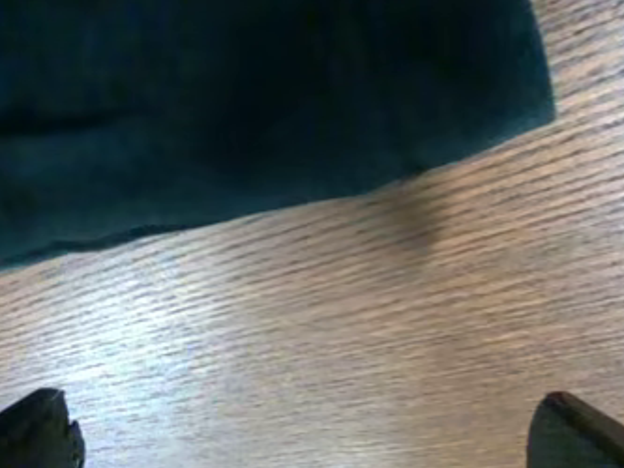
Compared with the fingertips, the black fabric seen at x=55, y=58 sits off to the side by 4.4 cm left.
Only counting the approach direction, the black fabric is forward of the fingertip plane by 3.7 cm.
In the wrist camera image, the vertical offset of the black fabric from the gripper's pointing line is 4.9 cm up.
